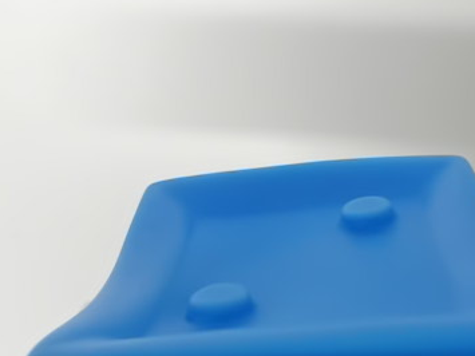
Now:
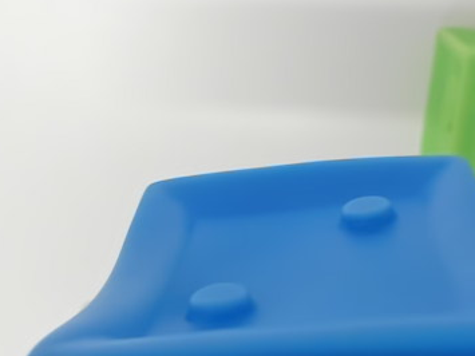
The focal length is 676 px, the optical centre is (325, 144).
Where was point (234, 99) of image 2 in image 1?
[360, 114]
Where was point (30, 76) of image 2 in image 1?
[137, 86]
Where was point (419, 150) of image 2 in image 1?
out of view
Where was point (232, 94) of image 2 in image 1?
[357, 108]
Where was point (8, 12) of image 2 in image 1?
[118, 15]
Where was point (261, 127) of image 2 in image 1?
[387, 145]
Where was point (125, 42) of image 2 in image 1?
[244, 50]
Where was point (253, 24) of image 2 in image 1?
[386, 32]
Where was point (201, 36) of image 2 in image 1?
[328, 45]
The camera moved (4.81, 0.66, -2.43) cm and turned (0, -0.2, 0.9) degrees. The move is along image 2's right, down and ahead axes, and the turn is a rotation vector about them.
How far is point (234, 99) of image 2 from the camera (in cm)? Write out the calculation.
In image 1: (360, 114)
Lens distortion: small
With the camera's turn undone = (360, 114) rotated by (0, 0.2, -0.9) degrees = (362, 113)
Disparity in x = 362 - 234 = 128 px
Pixels from centre = 362 - 325 = 37 px
Depth = (focal length · move right - pixels from centre · move ahead) / disparity = (676 · 4.81 - 37 · (-2.43)) / 128 = (3251.56 - (-89.91)) / 128 = 3341.47 / 128 = 26.1 cm
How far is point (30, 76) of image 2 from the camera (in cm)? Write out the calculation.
In image 1: (137, 86)
Lens distortion: small
With the camera's turn undone = (137, 86) rotated by (0, 0.2, -0.9) degrees = (139, 89)
Disparity in x = 139 - 30 = 109 px
Pixels from centre = 139 - 325 = -186 px
Depth = (focal length · move right - pixels from centre · move ahead) / disparity = (676 · 4.81 - (-186) · (-2.43)) / 109 = (3251.56 - 451.98) / 109 = 2799.58 / 109 = 25.7 cm
